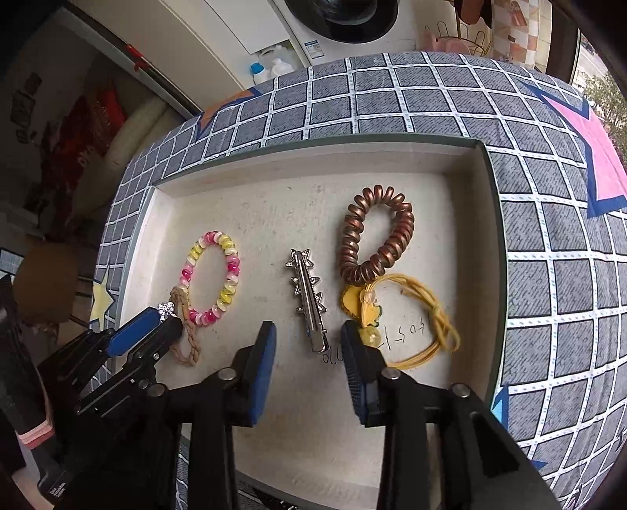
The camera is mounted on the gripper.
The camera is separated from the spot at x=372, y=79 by 17.0 cm.
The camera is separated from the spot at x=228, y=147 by 22.0 cm.
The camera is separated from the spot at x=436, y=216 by 12.5 cm.
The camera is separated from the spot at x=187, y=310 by 16.8 cm.
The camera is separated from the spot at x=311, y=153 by 14.3 cm.
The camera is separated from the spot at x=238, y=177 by 18.1 cm.
